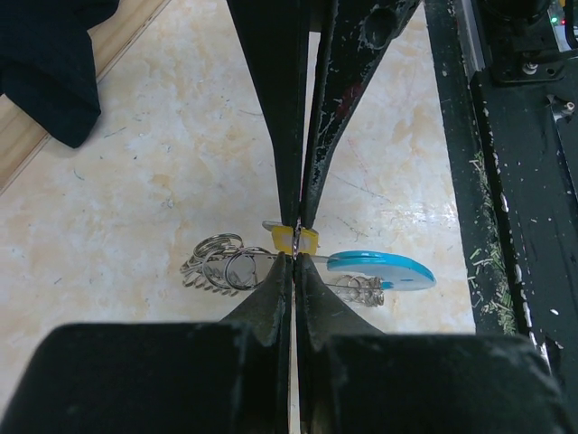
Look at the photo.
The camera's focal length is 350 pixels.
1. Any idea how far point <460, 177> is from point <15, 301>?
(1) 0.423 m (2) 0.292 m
1
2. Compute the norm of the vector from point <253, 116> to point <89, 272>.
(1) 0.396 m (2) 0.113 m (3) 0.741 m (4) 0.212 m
4
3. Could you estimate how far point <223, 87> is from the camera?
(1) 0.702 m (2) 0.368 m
2
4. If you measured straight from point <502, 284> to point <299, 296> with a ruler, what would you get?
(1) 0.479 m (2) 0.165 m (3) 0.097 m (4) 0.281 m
4
